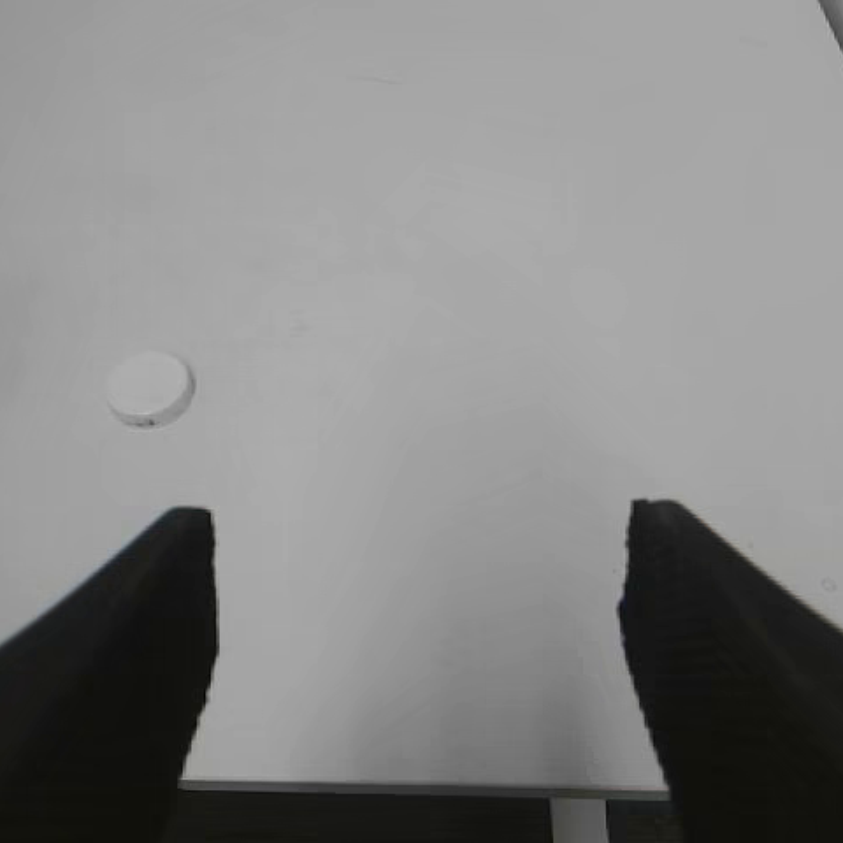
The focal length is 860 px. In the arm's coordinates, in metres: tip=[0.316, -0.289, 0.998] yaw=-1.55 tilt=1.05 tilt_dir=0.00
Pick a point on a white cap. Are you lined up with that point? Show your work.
White cap: at (151, 387)
Spot straight below the gripper: (398, 837)
Error right in the picture ≈ -0.116 m
Error up in the picture ≈ 0.191 m
Picture right, in the arm's axes = (cos(yaw), sin(yaw)) = (cos(-1.55), sin(-1.55)) = (0.021, -1.000)
Picture up, in the arm's axes = (-sin(yaw), cos(yaw)) = (1.000, 0.021)
Move = error right × picture right + error up × picture up = -0.116 × (0.021, -1.000) + 0.191 × (1.000, 0.021) = (0.189, 0.120) m
Goal = tip + move = (0.316, -0.289) + (0.189, 0.120) = (0.505, -0.169) m
Distance to move = √(0.189² + 0.120²) = 0.224 m
Lined up (within 0.02 m)? 0.224 ≥ 0.02, so no
